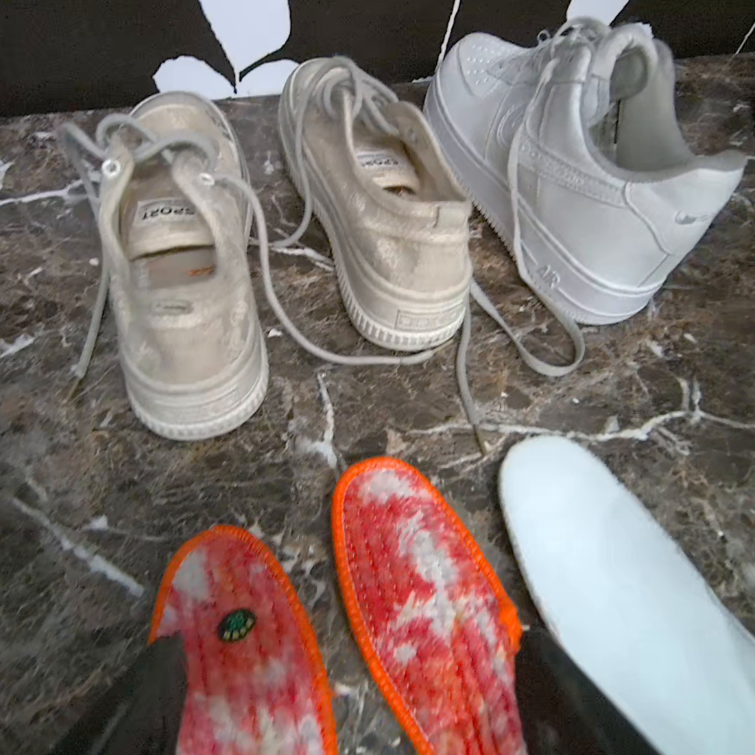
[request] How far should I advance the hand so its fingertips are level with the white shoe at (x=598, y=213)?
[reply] Around 22.4 cm to go.
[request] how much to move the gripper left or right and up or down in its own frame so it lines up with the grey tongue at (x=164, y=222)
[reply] The gripper should go 10.1 cm to the left and 4.9 cm up.
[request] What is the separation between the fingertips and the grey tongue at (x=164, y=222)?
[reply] Around 24.2 cm to the grey tongue at (x=164, y=222).
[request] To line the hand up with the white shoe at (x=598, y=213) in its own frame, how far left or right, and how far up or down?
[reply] To center the white shoe at (x=598, y=213) on the tool axis, the gripper moves 15.1 cm to the right and 5.2 cm up.
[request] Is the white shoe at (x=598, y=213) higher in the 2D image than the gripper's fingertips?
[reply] Yes.
